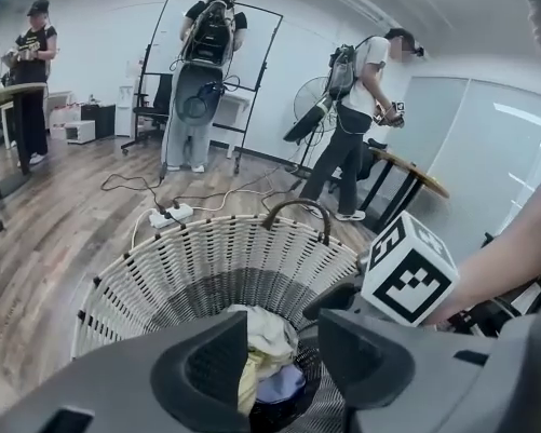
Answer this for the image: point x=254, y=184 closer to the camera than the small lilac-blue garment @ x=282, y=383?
No.

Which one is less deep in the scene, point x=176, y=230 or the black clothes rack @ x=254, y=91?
Point x=176, y=230.

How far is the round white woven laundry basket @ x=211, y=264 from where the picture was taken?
About 29.4 centimetres.

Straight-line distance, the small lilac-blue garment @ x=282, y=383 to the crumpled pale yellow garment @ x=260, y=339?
About 16.3 centimetres.

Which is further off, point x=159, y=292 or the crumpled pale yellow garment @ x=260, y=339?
The crumpled pale yellow garment @ x=260, y=339.

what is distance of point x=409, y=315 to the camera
About 9.4 centimetres.

